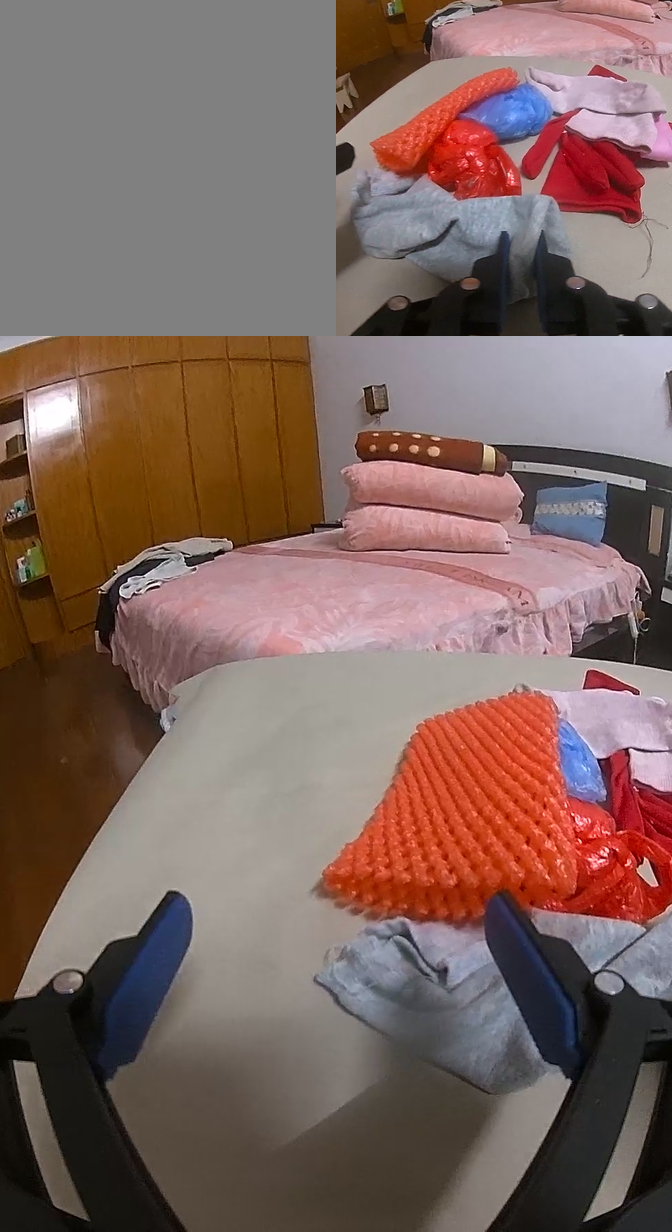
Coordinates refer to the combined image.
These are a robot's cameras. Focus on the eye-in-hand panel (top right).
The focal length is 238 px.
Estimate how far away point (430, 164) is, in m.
0.174
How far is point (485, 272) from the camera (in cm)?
8.7
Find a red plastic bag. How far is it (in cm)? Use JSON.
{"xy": [474, 165], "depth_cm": 16.1}
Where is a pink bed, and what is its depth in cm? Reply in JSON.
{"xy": [579, 30], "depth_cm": 79.5}
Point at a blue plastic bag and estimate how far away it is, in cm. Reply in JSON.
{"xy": [513, 110], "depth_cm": 20.5}
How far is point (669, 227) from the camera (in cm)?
14.6
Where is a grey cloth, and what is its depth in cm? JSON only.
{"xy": [451, 222], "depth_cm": 12.9}
